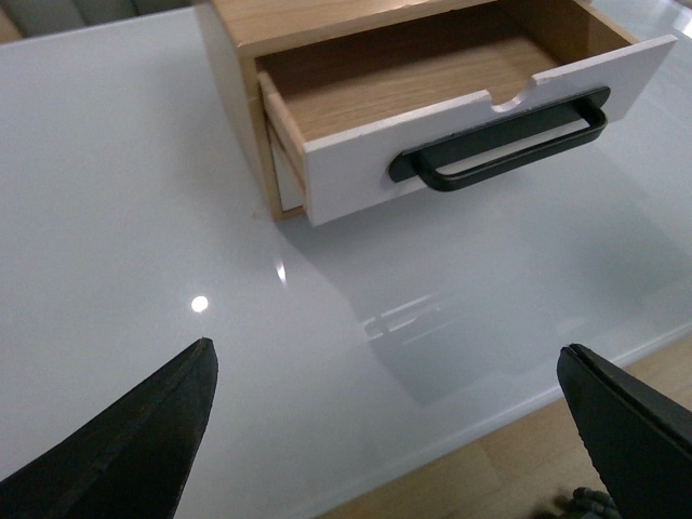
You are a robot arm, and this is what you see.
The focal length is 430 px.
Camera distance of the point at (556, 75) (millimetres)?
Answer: 301 mm.
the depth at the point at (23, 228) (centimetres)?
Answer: Looks like 47.5 cm.
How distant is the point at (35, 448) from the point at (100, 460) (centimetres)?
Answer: Around 38.4 cm.
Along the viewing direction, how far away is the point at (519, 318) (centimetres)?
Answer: Roughly 42.4 cm from the viewpoint.
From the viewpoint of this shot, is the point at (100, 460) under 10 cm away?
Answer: Yep
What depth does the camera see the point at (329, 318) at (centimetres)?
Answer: 41.7 cm, roughly.
